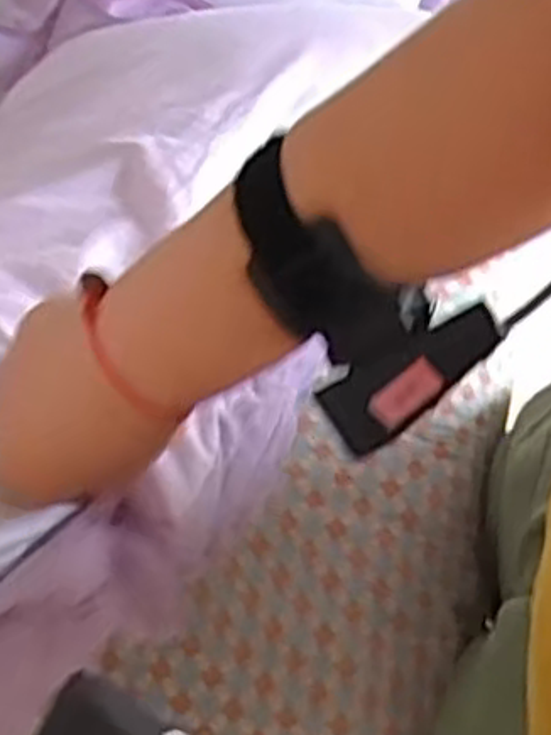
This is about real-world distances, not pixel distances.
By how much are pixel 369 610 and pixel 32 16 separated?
1.674 feet

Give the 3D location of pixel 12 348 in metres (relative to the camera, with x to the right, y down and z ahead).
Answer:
(-0.111, -0.009, 0.449)

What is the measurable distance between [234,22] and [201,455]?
296 millimetres

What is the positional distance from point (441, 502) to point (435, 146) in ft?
1.527

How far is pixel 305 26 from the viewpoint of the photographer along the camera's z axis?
24.27 inches

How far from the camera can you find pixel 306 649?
0.708m

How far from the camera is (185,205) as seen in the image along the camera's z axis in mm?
526

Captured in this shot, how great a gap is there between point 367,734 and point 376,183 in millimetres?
455

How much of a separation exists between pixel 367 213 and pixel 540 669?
18.3cm

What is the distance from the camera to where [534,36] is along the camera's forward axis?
308 millimetres

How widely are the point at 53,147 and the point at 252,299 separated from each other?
27.1 centimetres

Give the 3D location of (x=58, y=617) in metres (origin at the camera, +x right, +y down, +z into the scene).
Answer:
(-0.091, 0.103, 0.458)

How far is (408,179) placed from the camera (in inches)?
13.32

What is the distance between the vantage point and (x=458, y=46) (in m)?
0.321

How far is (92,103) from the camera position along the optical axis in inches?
23.71

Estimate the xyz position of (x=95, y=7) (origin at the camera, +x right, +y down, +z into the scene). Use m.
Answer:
(-0.141, -0.283, 0.806)

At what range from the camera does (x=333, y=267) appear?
1.123 feet

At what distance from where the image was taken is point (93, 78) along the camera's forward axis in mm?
636
